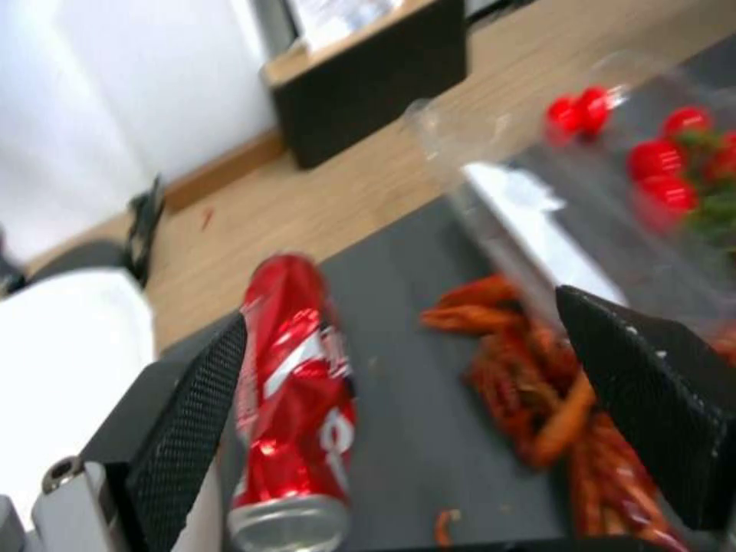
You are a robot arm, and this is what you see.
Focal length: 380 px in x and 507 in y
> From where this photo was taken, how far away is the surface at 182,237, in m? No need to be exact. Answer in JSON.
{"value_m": 0.43}
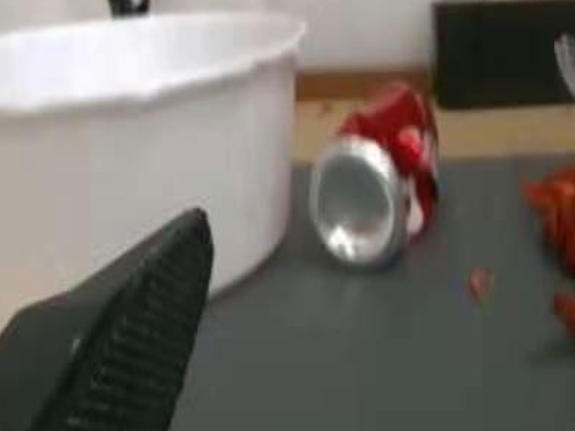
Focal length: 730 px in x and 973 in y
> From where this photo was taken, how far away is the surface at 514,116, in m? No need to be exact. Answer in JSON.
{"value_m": 0.61}
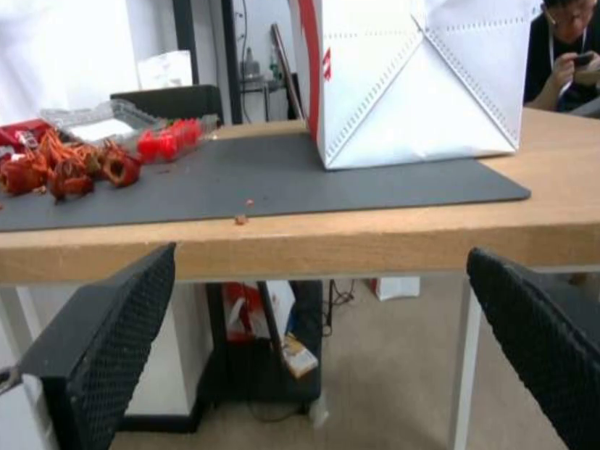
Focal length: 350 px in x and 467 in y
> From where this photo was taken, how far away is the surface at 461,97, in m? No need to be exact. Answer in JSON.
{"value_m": 0.34}
